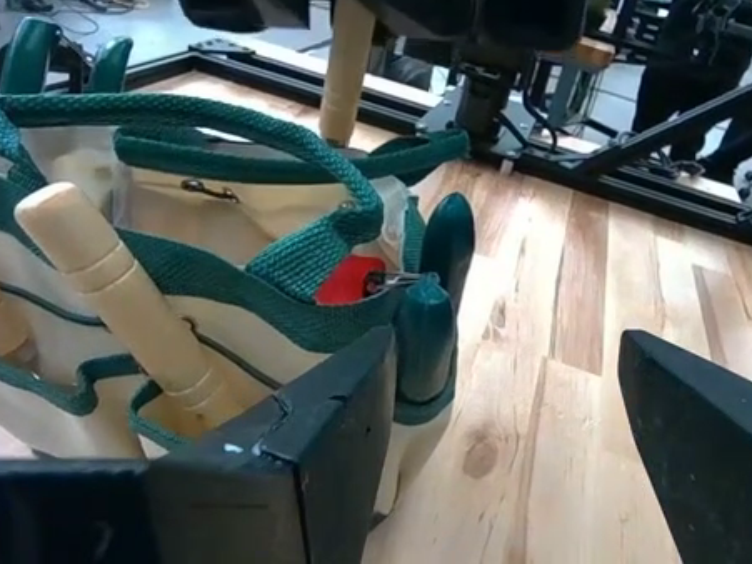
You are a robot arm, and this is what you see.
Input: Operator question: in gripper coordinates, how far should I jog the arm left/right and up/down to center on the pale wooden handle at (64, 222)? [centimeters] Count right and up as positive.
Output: (-9.8, 2.4)
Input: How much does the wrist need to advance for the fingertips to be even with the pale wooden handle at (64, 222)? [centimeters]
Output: 1.9
